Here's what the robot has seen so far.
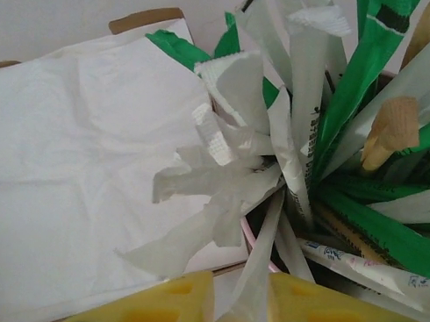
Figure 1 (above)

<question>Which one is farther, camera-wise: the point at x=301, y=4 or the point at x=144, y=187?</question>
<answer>The point at x=144, y=187 is the more distant one.</answer>
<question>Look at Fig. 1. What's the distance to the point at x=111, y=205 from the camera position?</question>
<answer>The camera is 0.269 m from the point at x=111, y=205.</answer>
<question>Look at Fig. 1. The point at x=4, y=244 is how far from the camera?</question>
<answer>The depth is 0.270 m.</answer>
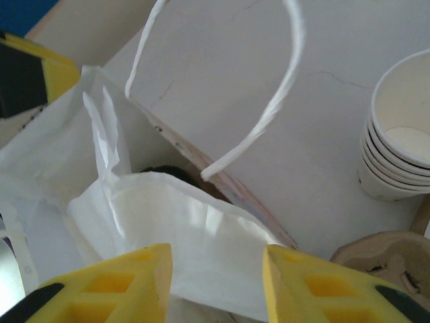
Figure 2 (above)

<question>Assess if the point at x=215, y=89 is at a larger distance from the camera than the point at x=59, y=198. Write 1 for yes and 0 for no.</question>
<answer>1</answer>
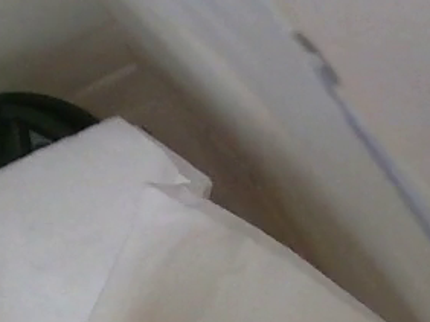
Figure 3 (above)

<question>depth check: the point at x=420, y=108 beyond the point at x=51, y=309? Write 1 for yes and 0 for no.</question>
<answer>1</answer>
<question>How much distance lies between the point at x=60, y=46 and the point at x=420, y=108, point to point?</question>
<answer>I'd say 0.196 m.</answer>
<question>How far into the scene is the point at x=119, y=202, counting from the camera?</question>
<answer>The camera is 0.142 m from the point at x=119, y=202.</answer>
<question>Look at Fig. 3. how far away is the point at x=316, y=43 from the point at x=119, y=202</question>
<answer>Around 0.215 m, point to point.</answer>
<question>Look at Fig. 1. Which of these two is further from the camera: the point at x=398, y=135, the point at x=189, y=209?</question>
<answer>The more distant is the point at x=189, y=209.</answer>
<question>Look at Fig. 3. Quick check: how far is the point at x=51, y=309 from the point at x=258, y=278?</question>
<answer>approx 0.049 m</answer>
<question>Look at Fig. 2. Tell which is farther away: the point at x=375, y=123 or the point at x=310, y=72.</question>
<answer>the point at x=310, y=72</answer>
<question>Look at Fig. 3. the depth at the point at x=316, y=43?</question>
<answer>Around 0.329 m.</answer>
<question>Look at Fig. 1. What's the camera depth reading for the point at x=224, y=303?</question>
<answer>It's 0.281 m away.</answer>
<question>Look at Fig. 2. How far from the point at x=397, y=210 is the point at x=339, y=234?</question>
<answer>Around 0.073 m.</answer>
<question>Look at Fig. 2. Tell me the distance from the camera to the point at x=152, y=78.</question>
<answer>Somewhere near 0.544 m.</answer>
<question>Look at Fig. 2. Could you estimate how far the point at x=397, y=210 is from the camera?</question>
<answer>Around 0.319 m.</answer>
